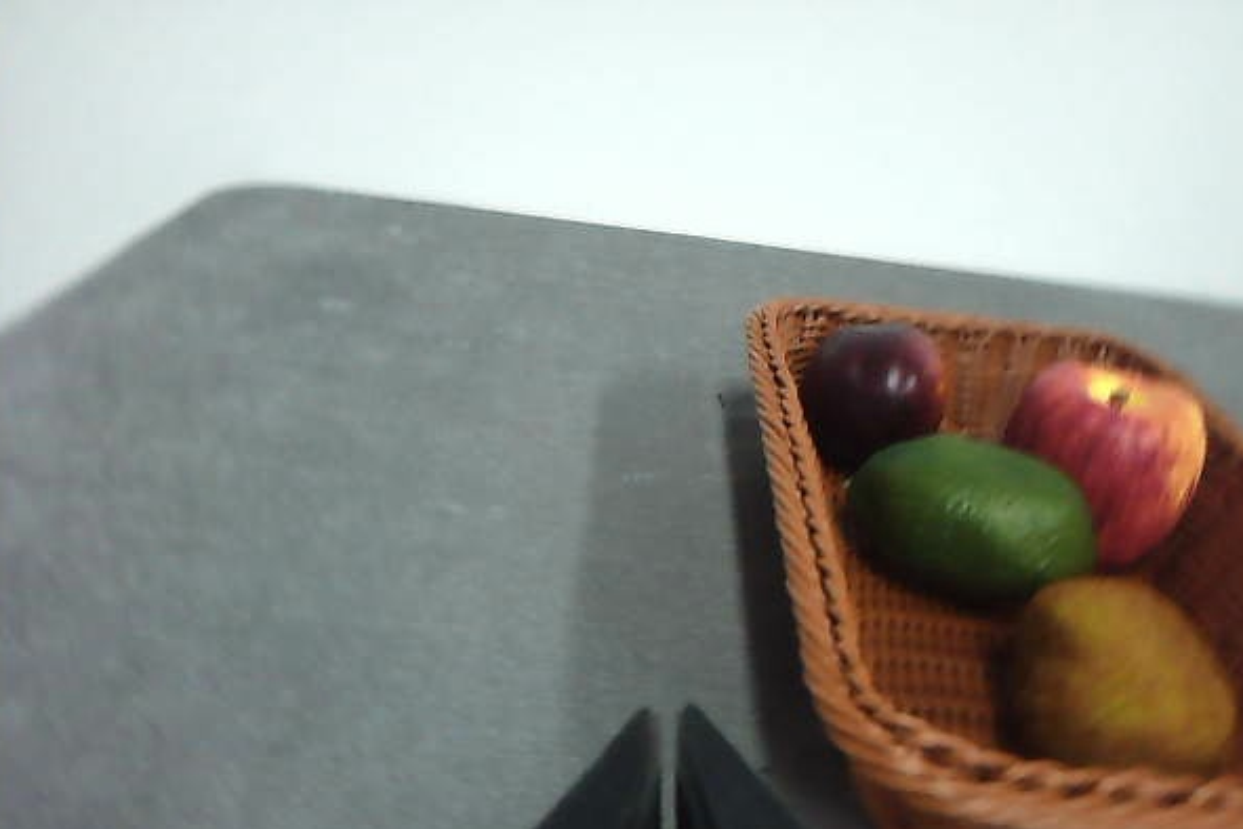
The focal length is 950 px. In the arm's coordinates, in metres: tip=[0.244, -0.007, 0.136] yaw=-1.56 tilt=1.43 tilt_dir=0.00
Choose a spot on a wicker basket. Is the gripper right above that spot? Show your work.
Wicker basket: pixel (989, 790)
Where the gripper would land: below the picture
Offset right in the picture ≈ 0.074 m
Offset up in the picture ≈ 0.055 m
Picture right, in the arm's axes = (cos(yaw), sin(yaw)) = (cos(-1.56), sin(-1.56)) = (0.011, -1.000)
Picture up, in the arm's axes = (-sin(yaw), cos(yaw)) = (1.000, 0.011)
Move = offset right × picture right + offset up × picture up = 0.074 × (0.011, -1.000) + 0.055 × (1.000, 0.011) = (0.056, -0.073) m
New position = tip + move = (0.244, -0.007) + (0.056, -0.073) = (0.300, -0.080) m
Length of the move = √(0.056² + (-0.073)²) = 0.092 m
Lined up (within 0.02 m)? 0.092 ≥ 0.02, so no
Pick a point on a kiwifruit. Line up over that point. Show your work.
Kiwifruit: pixel (1119, 672)
Where the gripper would land: below the picture
Offset right in the picture ≈ 0.127 m
Offset up in the picture ≈ 0.111 m
Picture right, in the arm's axes = (cos(yaw), sin(yaw)) = (cos(-1.56), sin(-1.56)) = (0.011, -1.000)
Picture up, in the arm's axes = (-sin(yaw), cos(yaw)) = (1.000, 0.011)
Move = offset right × picture right + offset up × picture up = 0.127 × (0.011, -1.000) + 0.111 × (1.000, 0.011) = (0.112, -0.126) m
New position = tip + move = (0.244, -0.007) + (0.112, -0.126) = (0.356, -0.133) m
Length of the move = √(0.112² + (-0.126)²) = 0.169 m
Lined up before moving (within 0.02 m)? 0.169 ≥ 0.02, so no
